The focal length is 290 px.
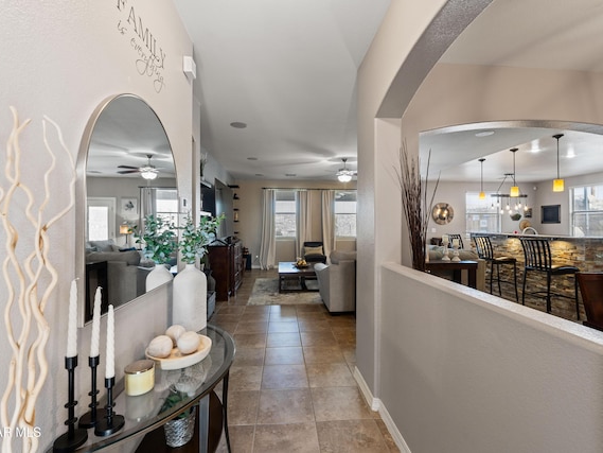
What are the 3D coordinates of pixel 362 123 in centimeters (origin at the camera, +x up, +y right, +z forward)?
(88, 53, 248)

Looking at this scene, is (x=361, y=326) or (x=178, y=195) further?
(x=361, y=326)

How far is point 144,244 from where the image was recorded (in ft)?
4.61

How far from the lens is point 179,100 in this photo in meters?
1.86

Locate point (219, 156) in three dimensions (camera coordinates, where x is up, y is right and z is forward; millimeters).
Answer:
(1345, -1565, 5617)

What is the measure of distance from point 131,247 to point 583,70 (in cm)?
377

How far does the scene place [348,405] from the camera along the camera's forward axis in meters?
2.20

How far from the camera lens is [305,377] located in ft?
8.56

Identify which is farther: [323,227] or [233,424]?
[323,227]

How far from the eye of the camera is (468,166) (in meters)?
6.72

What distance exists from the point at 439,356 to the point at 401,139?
1.62m

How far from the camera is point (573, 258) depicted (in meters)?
4.13

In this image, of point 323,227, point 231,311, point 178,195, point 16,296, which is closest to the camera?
point 16,296

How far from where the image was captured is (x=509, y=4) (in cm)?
176

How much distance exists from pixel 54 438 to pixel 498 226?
10964 millimetres

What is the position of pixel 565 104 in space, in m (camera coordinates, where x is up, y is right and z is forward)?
(1.08, 2.34, 2.53)

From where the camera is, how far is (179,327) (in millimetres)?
1354

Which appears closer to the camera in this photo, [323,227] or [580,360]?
[580,360]

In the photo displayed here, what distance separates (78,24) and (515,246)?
20.5ft

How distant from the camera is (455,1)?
1.18 meters

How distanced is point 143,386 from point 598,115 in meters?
3.86

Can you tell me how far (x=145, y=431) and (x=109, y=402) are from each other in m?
0.14

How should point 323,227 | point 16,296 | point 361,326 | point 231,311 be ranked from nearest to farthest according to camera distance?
1. point 16,296
2. point 361,326
3. point 231,311
4. point 323,227
